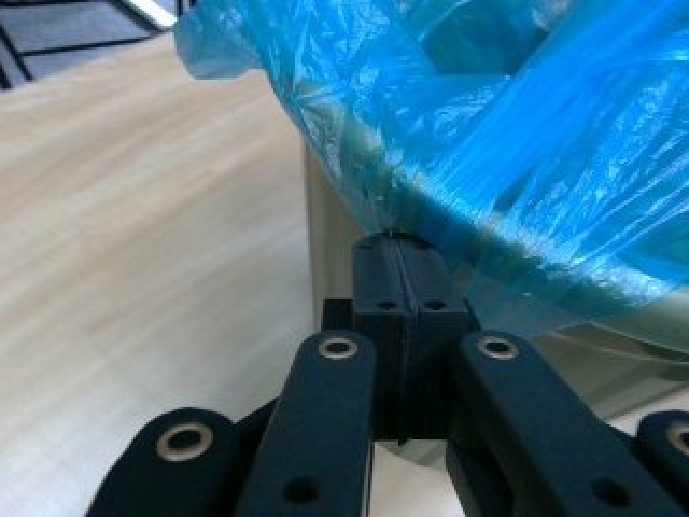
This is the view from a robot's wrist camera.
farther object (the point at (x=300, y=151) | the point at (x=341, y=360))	point at (x=300, y=151)
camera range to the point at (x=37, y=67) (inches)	54.1
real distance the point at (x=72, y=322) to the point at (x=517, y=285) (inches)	10.5
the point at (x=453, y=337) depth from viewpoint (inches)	3.1
